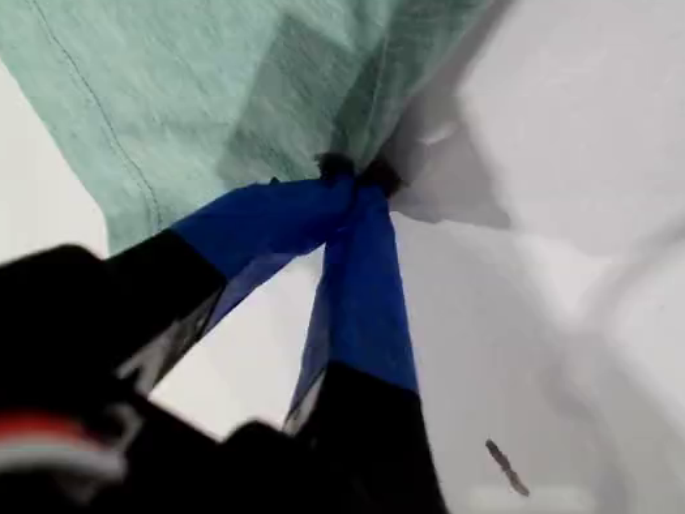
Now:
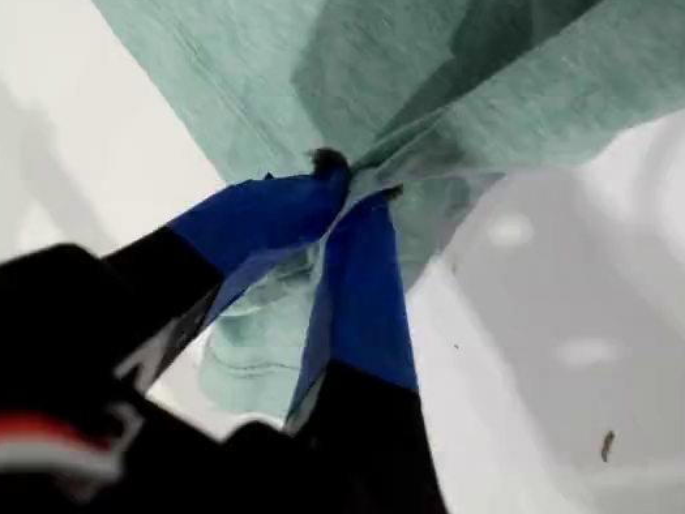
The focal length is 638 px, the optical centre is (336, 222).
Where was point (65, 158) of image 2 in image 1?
out of view
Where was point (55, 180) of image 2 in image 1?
out of view
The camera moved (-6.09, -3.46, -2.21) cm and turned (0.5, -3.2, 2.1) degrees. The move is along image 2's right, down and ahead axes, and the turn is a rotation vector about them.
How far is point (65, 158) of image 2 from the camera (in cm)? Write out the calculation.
Match in image 1: out of view, so can't triangulate
Depth: about 26.6 cm
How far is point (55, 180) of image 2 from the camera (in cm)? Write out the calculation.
Match in image 1: out of view, so can't triangulate
Depth: about 27.5 cm
